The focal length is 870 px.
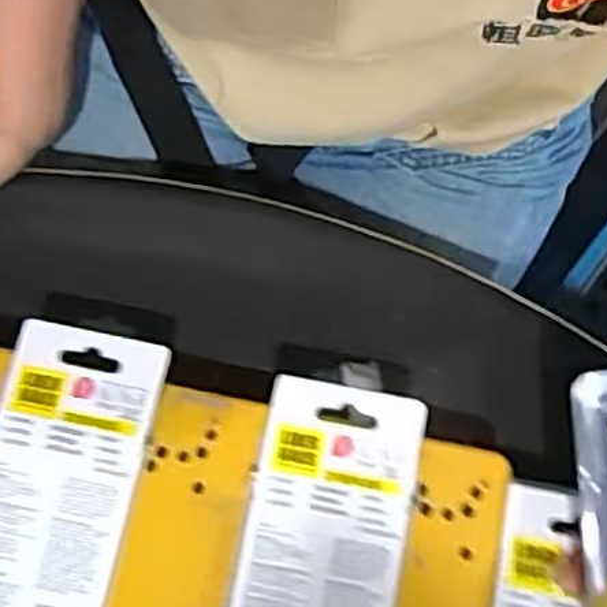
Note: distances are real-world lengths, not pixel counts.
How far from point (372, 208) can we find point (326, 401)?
0.165 meters

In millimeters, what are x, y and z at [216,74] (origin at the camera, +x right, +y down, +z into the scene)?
(-41, -109, 403)

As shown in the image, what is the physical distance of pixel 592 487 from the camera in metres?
0.387

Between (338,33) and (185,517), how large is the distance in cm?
23.3

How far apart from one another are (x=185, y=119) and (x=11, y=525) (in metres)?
0.257

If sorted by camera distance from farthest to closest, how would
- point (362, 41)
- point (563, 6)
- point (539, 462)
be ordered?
1. point (539, 462)
2. point (362, 41)
3. point (563, 6)

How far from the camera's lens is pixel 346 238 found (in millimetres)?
491

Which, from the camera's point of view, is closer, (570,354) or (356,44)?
(356,44)

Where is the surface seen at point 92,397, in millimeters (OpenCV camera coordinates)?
(-97, 42, 418)

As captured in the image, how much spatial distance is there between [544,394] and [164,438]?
193 mm

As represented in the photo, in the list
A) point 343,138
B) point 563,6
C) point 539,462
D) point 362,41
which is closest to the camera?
point 563,6

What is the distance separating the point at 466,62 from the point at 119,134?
12.25 inches

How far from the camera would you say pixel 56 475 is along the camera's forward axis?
0.414 m

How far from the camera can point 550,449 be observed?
448 millimetres

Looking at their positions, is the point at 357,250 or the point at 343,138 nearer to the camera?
the point at 343,138

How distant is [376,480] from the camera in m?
0.406

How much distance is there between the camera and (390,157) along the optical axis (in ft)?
1.731

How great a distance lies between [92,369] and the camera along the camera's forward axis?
1.377 ft

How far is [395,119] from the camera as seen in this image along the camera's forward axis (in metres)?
0.361

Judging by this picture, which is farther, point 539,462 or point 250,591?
point 539,462

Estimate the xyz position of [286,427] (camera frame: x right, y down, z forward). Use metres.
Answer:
(-0.007, 0.056, 0.412)

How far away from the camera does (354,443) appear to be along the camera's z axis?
0.410 metres

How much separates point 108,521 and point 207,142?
0.243m
